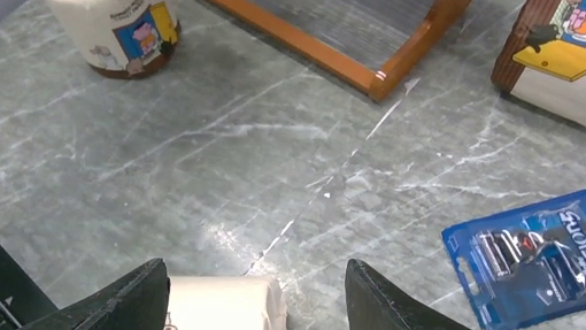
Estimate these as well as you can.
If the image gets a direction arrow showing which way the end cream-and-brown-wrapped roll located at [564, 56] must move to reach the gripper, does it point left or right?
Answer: Left.
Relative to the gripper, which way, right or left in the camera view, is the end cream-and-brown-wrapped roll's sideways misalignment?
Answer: Right.
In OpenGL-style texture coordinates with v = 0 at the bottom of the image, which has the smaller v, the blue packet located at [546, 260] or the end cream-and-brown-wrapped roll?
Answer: The blue packet.
